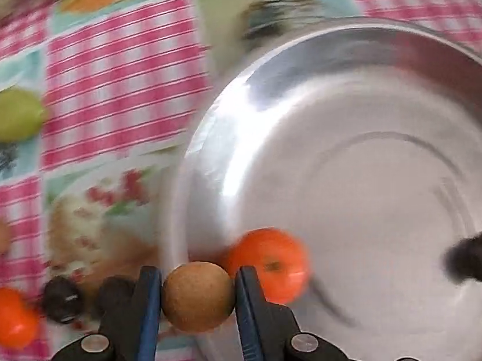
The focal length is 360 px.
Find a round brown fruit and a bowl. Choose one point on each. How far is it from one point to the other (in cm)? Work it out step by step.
Round brown fruit: pixel (199, 298), depth ≈ 11.0 cm
Bowl: pixel (369, 42), depth ≈ 18.1 cm
Gap in the image plane ≈ 15.9 cm
Depth gap = 18.1 - 11.0 = 7.1 cm
Total distance = √(gap in the image plane² + depth gap²) = √(15.9² + 7.1²) = 17.4 cm
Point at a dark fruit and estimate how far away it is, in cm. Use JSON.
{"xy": [476, 257], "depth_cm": 13.7}
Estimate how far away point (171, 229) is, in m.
0.16
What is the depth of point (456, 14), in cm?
20.1
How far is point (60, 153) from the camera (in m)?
0.23
